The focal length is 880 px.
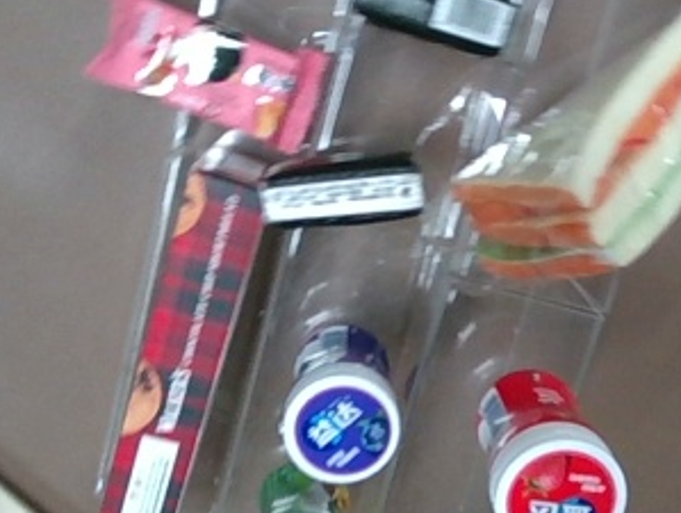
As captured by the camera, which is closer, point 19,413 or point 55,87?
point 55,87

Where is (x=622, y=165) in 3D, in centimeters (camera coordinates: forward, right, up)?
(31.0, 10.3, 3.3)

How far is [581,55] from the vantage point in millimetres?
532

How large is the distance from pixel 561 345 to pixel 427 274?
0.350 ft

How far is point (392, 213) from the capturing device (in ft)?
1.357

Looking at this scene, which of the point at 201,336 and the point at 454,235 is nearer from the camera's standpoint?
the point at 201,336

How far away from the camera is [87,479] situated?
2.003ft

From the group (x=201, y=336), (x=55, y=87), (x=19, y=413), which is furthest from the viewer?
(x=19, y=413)

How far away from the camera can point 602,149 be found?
1.005ft

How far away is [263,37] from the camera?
20.96 inches

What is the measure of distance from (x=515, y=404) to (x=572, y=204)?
0.132 metres

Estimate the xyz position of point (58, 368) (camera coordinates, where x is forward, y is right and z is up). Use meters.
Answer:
(0.592, -0.182, -0.072)

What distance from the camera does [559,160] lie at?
12.28 inches

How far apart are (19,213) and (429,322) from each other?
0.266 m

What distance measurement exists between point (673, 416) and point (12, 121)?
1.546 ft

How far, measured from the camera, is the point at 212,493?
60.6cm

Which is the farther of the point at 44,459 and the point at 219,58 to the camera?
the point at 44,459

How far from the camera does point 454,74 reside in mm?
533

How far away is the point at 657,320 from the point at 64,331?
389 mm

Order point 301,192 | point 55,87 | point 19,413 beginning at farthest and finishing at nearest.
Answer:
point 19,413 → point 55,87 → point 301,192

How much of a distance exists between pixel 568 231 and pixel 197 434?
0.831 feet

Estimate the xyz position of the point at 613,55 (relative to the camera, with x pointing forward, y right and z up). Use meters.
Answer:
(0.531, 0.171, 0.125)

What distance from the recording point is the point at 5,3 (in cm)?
53.8
